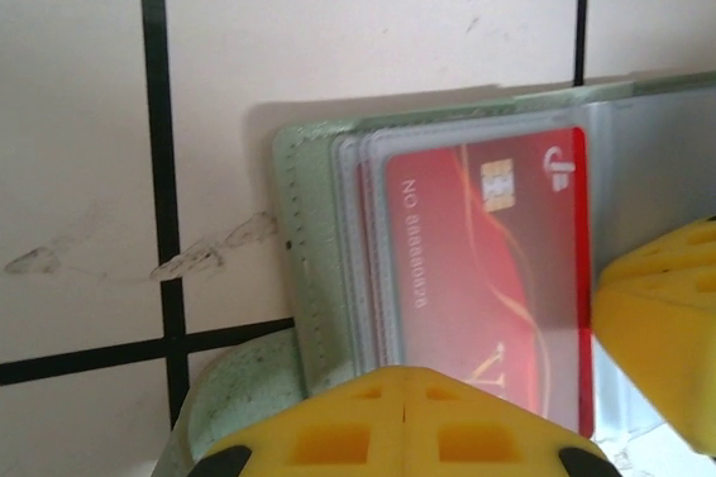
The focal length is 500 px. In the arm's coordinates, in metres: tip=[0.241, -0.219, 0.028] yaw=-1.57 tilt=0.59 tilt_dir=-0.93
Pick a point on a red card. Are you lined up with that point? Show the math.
Red card: at (488, 271)
Going straight down, the gripper lands at: (368, 358)
Gap right in the picture ≈ 0.030 m
Gap up in the picture ≈ 0.017 m
Picture right, in the arm's axes = (cos(yaw), sin(yaw)) = (cos(-1.57), sin(-1.57)) = (0.001, -1.000)
Picture up, in the arm's axes = (-sin(yaw), cos(yaw)) = (1.000, 0.001)
Move = gap right · picture right + gap up · picture up = 0.030 · (0.001, -1.000) + 0.017 · (1.000, 0.001) = (0.017, -0.030) m
Target = tip + move = (0.241, -0.219) + (0.017, -0.030) = (0.258, -0.249) m
Distance to move = √(0.017² + (-0.030)²) = 0.034 m
Lined up (within 0.02 m)? 0.034 ≥ 0.02, so no
